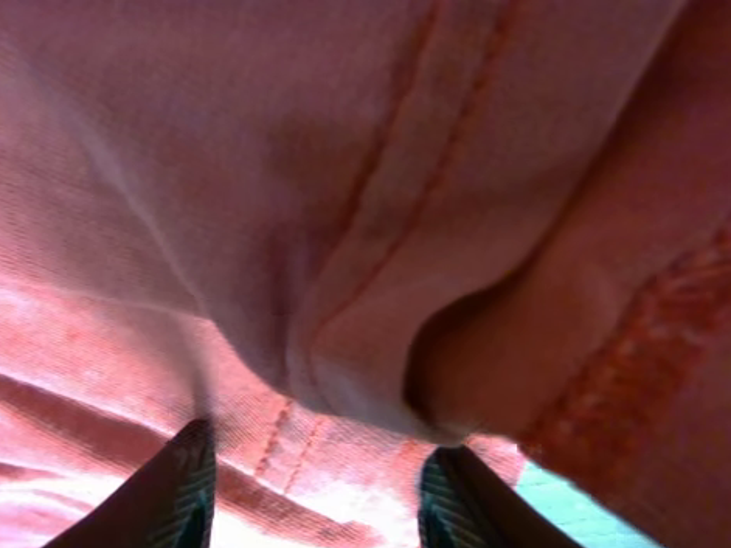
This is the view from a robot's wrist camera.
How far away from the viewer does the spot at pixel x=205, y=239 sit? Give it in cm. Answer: roughly 6.3 cm
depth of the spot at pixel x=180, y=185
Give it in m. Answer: roughly 0.059 m
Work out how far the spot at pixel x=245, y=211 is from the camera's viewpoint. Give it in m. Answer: roughly 0.061 m
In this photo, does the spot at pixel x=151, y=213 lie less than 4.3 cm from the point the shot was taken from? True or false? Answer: false
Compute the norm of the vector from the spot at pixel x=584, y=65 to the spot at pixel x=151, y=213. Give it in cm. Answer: roughly 5.2 cm
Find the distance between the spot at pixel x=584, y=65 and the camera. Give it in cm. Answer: roughly 4.9 cm
